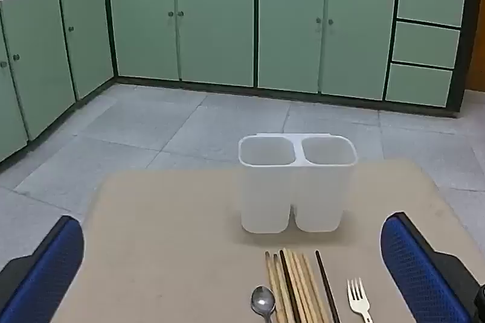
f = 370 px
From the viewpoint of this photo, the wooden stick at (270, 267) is 44 cm away.
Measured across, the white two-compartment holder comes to 14 cm.
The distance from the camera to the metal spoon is 39 cm.
